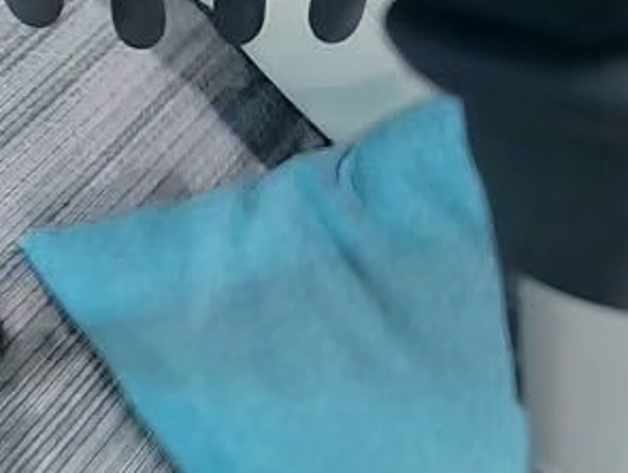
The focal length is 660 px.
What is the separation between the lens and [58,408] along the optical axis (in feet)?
1.720

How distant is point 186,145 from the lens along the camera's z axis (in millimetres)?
618

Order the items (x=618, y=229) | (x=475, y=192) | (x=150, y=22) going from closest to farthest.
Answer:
(x=618, y=229), (x=150, y=22), (x=475, y=192)

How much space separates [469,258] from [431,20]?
0.398 m

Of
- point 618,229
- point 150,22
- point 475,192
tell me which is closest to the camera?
point 618,229

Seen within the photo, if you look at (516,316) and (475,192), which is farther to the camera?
(475,192)

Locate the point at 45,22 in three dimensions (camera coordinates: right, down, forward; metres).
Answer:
(-0.072, -0.058, 0.170)

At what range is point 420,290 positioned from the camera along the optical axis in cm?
46.7

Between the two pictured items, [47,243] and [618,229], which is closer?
[618,229]

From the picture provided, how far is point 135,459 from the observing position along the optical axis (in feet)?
1.769

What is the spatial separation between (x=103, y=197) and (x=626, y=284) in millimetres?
552

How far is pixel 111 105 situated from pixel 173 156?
2.94 inches

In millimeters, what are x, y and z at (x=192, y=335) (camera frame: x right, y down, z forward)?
(-93, 76, 502)

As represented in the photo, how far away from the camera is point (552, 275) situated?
7.9 cm

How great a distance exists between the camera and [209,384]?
0.489 meters

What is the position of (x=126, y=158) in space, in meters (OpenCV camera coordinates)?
(-0.172, -0.072, 0.592)

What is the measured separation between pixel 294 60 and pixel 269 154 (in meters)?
0.098

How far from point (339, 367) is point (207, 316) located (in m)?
0.108

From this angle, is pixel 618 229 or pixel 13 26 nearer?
pixel 618 229

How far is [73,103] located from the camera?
584 millimetres

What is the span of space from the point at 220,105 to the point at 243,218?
16.7 centimetres

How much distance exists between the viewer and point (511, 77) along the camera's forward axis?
0.067m

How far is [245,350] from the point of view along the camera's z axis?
19.23 inches
